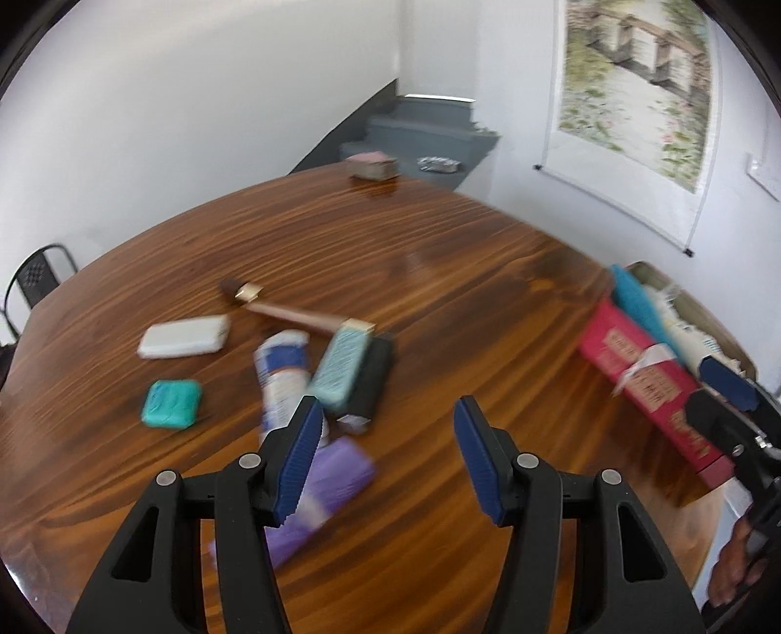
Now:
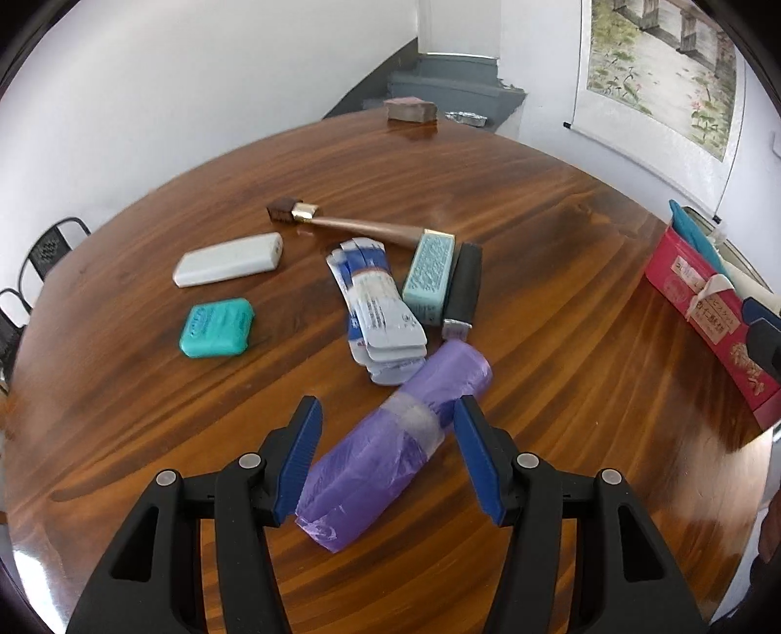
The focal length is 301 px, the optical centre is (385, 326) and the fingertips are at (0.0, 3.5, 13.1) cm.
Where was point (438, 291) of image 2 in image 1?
[340, 389]
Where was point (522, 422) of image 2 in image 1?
[406, 505]
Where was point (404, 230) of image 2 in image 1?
[330, 320]
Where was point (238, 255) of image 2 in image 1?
[190, 335]
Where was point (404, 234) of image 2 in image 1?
[329, 324]
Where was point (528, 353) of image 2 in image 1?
[423, 443]
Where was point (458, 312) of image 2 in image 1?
[360, 406]
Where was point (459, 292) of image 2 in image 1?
[364, 386]
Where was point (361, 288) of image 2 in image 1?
[276, 387]
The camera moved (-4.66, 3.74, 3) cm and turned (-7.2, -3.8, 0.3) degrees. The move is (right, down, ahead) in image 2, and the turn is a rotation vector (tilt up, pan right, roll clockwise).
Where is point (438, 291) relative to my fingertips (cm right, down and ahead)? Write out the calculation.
Match in image 1: (340, 389)
Lens distortion: small
With the camera's turn undone = (340, 389) rotated by (7.2, 3.8, -0.3) degrees = (361, 350)
Disparity in x = 361 − 438 = -77 px
Pixels from centre = 361 − 385 = -24 px
Depth = (focal length × move right − pixels from centre × move ahead) / disparity = (301 × (-4.66) − (-24) × 3) / (-77) = (-1402.66 − (-72)) / (-77) = -1330.66 / (-77) = 17.3 cm
Right of the camera = (x − centre x) × depth / focal length = (438 − 385) × 17.3 / 301 = 3.0 cm
Down from the camera = (y − centre y) × depth / focal length = (291 − 326) × 17.3 / 301 = -2.0 cm
From the fingertips = (right, down, depth) − fingertips = (3.0, -2.0, 17.3) − (0.0, 3.5, 13.1) = (3.0, -5.5, 4.2) cm
Between the fingers? no
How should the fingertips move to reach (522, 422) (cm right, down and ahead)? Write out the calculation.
Match in image 1: (406, 505)
Lens distortion: too large to triangulate
Depth ≈ 14.3 cm
Right of the camera ≈ 7.4 cm
Down from the camera ≈ 5.1 cm
From the fingertips = (right, down, depth) − fingertips = (7.4, 5.1, 14.3) − (0.0, 3.5, 13.1) = (7.4, 1.6, 1.2) cm
Between the fingers? no
